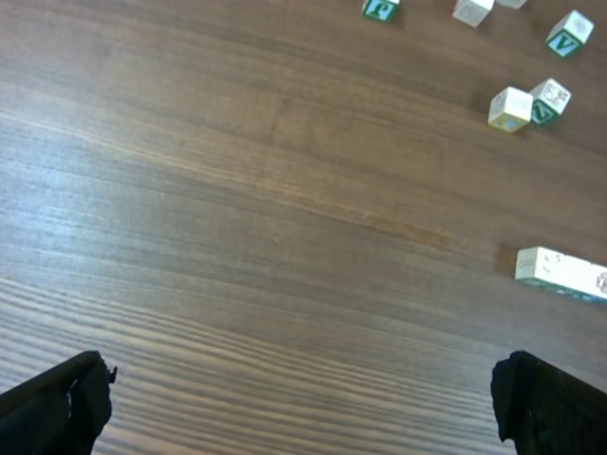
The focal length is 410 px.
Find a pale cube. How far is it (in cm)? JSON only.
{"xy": [550, 94], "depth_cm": 42.1}
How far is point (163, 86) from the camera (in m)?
0.37
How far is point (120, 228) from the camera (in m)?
0.34
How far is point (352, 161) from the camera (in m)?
0.40
